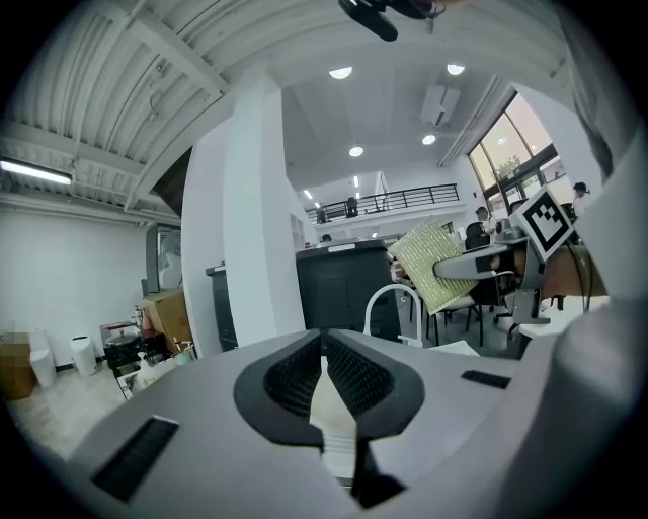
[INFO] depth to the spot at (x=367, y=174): 6.257 meters
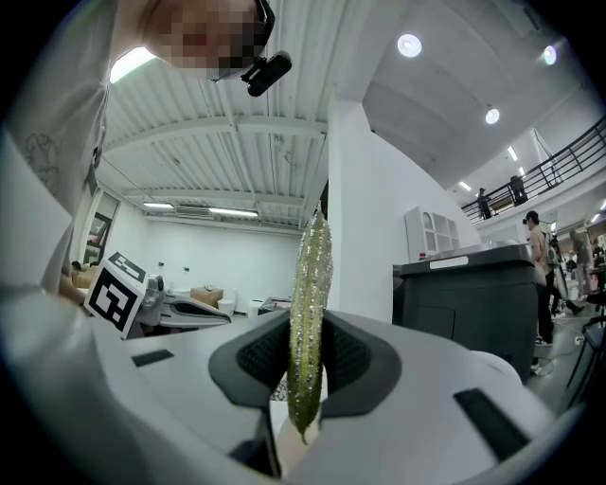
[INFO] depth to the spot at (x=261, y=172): 2.293 meters
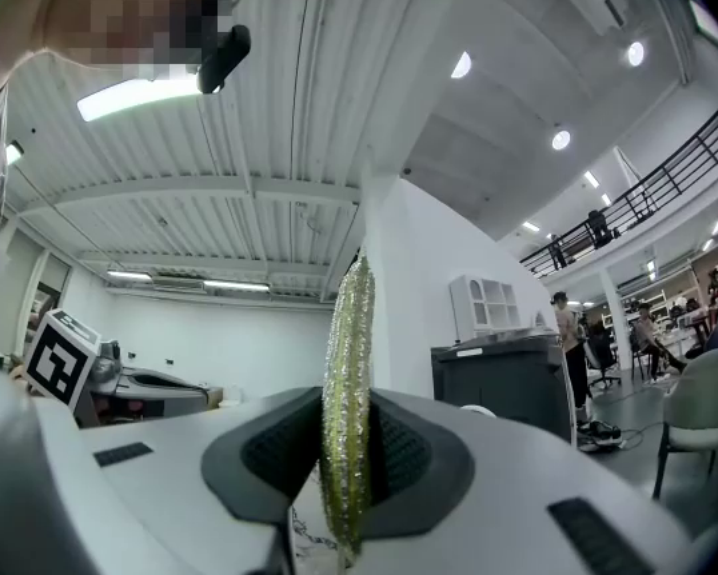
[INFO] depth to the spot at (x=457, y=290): 2.339 meters
